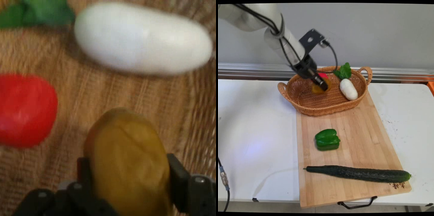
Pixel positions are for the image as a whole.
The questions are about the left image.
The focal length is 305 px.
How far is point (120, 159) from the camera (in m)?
0.159
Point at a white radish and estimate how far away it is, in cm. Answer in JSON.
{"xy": [143, 38], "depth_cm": 26.9}
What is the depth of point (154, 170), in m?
0.156
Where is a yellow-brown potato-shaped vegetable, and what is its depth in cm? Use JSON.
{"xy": [127, 162], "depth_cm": 15.8}
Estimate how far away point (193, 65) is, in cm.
28.2
